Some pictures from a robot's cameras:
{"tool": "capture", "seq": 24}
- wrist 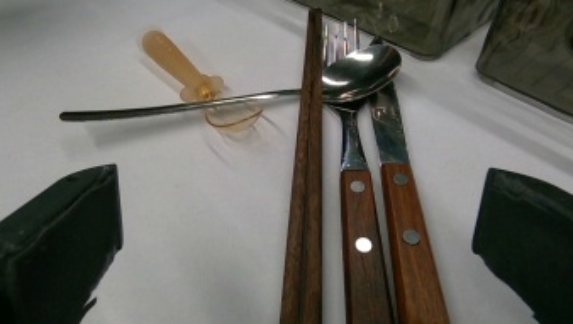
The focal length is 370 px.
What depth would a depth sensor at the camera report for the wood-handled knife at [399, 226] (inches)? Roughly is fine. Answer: The distance from the camera to the wood-handled knife at [399, 226] is 6 inches.
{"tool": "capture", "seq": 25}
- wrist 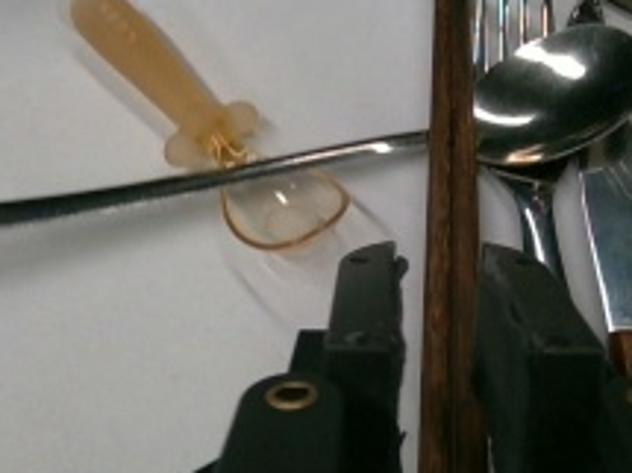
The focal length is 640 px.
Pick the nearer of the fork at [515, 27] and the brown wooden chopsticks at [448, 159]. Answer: Weighing the fork at [515, 27] against the brown wooden chopsticks at [448, 159] for camera distance, the nearer is the brown wooden chopsticks.
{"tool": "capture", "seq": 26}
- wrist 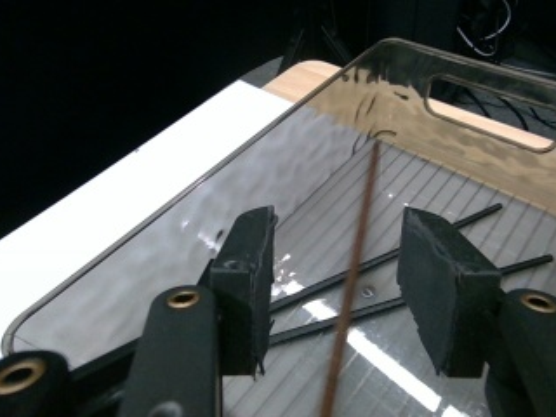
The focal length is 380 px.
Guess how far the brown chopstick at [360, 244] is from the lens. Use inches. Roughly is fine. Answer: In this image, the depth of the brown chopstick at [360, 244] is roughly 9 inches.
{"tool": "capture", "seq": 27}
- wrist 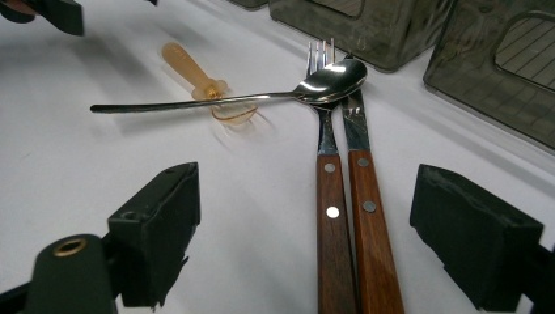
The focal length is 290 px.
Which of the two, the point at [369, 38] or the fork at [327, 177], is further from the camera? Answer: Measured from the camera, the farther of the point at [369, 38] and the fork at [327, 177] is the point at [369, 38].
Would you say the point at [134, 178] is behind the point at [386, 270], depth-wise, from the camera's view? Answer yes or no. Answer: Yes.
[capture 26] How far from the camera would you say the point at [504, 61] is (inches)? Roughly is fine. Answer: The distance from the camera to the point at [504, 61] is 53 inches.
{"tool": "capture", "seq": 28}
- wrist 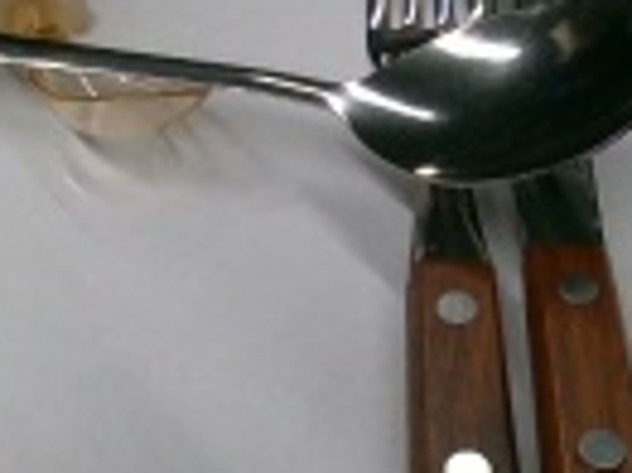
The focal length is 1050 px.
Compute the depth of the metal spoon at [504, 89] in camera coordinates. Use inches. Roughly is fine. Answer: From where the picture was taken, the metal spoon at [504, 89] is about 7 inches away.
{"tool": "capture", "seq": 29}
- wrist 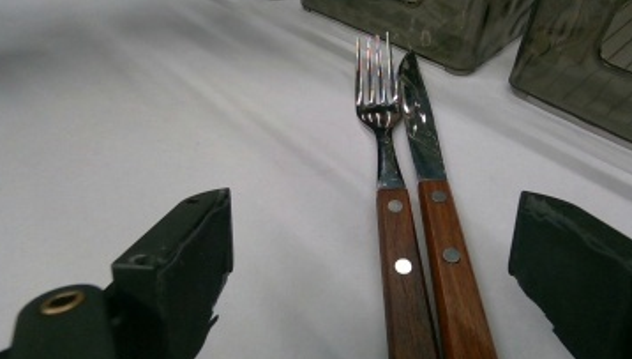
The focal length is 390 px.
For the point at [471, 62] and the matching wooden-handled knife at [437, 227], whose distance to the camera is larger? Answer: Of the point at [471, 62] and the matching wooden-handled knife at [437, 227], the one farther from the camera is the point at [471, 62].
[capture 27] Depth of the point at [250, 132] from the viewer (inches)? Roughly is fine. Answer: Seen from the camera, the point at [250, 132] lies at a depth of 7 inches.
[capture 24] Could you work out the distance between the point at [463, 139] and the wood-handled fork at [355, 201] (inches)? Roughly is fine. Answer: The wood-handled fork at [355, 201] lies at a distance from the point at [463, 139] of about 3 inches.
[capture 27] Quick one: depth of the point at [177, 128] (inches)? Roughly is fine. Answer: The z-distance from the camera to the point at [177, 128] is 8 inches.
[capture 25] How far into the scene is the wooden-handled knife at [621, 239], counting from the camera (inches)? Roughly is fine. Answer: From where the picture was taken, the wooden-handled knife at [621, 239] is about 5 inches away.
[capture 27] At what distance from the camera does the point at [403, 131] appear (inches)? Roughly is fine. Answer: The distance between the lens and the point at [403, 131] is 7 inches.
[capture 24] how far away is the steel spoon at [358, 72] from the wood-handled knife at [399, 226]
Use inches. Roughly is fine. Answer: From the wood-handled knife at [399, 226] to the steel spoon at [358, 72] it is 3 inches.
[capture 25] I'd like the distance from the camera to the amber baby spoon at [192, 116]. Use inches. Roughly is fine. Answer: Looking through the camera, the amber baby spoon at [192, 116] is about 7 inches away.
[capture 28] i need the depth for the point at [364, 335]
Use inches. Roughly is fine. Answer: The photo places the point at [364, 335] at a depth of 6 inches.
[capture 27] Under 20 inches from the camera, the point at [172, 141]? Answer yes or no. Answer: Yes.
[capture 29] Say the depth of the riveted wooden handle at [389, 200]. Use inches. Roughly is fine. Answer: The depth of the riveted wooden handle at [389, 200] is 6 inches.
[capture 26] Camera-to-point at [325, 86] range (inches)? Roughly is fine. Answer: In camera coordinates, the point at [325, 86] has a depth of 9 inches.
